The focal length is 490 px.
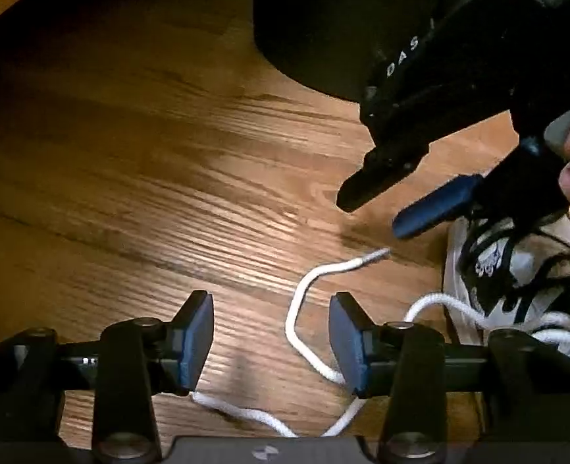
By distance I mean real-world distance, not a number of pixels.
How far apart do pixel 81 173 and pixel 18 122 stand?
0.074m

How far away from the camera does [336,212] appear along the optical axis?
0.306 m

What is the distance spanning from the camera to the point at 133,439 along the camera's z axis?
6.4 cm

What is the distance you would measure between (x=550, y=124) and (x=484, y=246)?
99 mm

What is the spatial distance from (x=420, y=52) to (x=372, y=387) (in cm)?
11.6

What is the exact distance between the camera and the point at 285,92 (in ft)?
1.249

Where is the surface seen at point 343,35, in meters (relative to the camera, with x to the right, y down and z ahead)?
(0.044, -0.144, 0.341)

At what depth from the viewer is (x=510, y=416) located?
0.214 ft

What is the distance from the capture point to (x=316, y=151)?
1.115 feet

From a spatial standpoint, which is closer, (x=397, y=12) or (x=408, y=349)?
(x=408, y=349)

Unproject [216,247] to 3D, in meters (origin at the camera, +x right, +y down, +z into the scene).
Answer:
(-0.038, 0.009, 0.271)

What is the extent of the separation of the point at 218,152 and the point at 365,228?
0.108 metres

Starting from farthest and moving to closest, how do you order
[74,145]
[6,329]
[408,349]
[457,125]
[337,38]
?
1. [337,38]
2. [74,145]
3. [6,329]
4. [457,125]
5. [408,349]

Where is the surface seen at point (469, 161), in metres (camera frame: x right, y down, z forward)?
(0.147, -0.053, 0.370)

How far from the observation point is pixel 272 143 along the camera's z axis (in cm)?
33.7

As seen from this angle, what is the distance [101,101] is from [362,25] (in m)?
0.199

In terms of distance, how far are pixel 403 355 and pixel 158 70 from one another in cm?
34.1

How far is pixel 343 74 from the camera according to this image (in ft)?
1.212

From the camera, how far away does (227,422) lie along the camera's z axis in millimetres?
210

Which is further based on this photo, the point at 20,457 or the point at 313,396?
the point at 313,396

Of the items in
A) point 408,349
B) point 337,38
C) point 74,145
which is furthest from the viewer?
point 337,38

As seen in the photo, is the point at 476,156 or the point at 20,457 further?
the point at 476,156

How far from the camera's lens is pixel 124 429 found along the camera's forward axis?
66 mm
